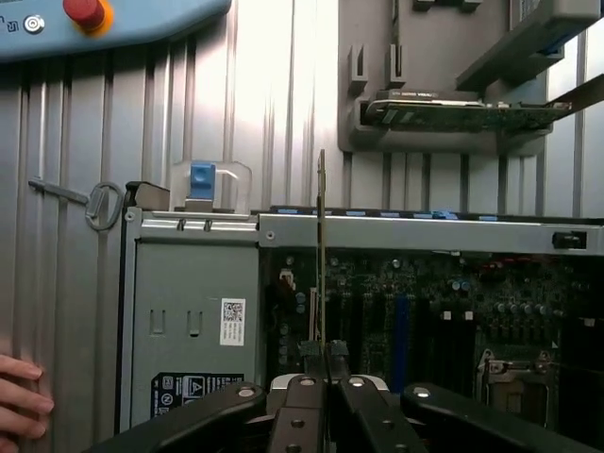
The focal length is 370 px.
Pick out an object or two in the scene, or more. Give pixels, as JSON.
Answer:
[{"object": "ram", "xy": [321, 255]}, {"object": "red button", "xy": [85, 11]}]

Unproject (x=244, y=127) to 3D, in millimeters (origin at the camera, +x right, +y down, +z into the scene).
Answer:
(-55, -101, 364)

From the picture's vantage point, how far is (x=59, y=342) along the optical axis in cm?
36.0

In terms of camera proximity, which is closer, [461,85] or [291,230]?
[291,230]

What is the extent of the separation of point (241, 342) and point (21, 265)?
0.287m

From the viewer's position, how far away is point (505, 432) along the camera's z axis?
0.081 m

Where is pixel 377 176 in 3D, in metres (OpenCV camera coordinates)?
(0.077, -0.055, 0.369)

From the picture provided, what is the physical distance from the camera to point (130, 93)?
1.186 ft

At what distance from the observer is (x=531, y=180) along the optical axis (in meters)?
0.376

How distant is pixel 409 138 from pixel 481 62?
8.8 centimetres

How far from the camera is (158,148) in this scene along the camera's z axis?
36.2cm

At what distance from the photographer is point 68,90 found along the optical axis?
1.186 feet

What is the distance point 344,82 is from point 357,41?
4.3cm

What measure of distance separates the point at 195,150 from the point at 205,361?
226 millimetres

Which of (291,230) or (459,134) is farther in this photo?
(459,134)

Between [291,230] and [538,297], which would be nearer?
[291,230]

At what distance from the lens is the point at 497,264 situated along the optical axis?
346 mm

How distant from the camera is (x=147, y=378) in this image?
200mm
